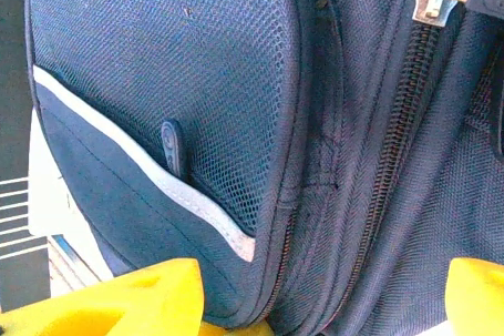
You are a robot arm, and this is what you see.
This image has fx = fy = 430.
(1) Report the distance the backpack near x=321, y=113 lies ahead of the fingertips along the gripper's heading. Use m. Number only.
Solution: 0.05
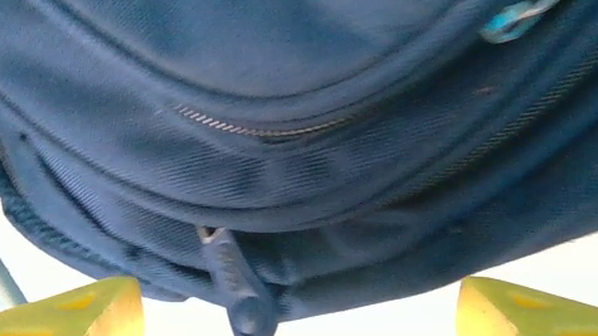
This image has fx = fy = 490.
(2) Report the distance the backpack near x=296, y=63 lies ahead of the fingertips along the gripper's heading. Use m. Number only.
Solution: 0.03
